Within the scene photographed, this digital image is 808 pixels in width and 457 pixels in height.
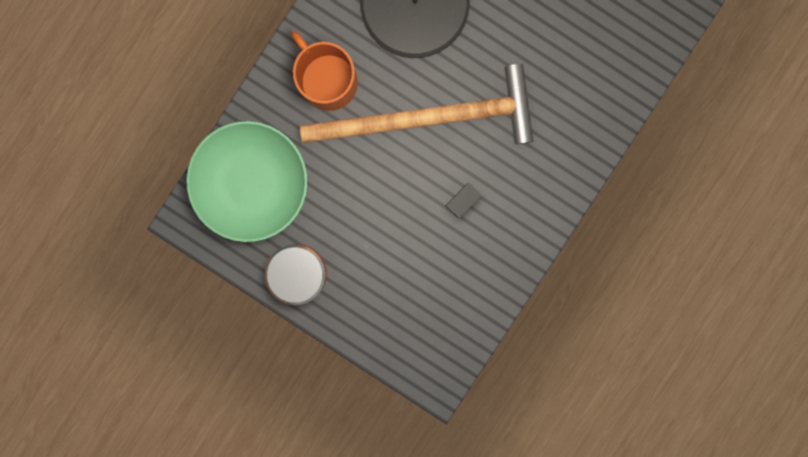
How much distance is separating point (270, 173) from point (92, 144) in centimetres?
103.8

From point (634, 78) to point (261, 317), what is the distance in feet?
3.886

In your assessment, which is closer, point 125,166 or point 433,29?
point 433,29

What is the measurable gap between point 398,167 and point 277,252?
8.29 inches

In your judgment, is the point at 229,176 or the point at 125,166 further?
the point at 125,166

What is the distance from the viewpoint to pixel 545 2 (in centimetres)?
134.6

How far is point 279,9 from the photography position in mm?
2217

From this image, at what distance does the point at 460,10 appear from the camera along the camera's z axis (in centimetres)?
132.8

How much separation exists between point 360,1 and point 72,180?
1.165 meters

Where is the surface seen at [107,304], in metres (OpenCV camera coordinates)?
(-0.701, 0.179, 2.230)

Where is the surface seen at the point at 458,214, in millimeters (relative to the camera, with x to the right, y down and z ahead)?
(76, -19, 1316)

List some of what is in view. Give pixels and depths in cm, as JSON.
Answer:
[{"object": "mug", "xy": [324, 74], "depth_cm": 134.3}, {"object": "bowl", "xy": [247, 181], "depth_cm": 134.6}]

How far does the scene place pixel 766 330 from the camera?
223.2 centimetres

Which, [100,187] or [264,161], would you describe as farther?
[100,187]

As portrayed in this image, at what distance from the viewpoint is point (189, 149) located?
87.53 inches

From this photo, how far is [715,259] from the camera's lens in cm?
222.9

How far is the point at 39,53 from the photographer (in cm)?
221.9

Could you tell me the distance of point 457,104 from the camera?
133.1cm
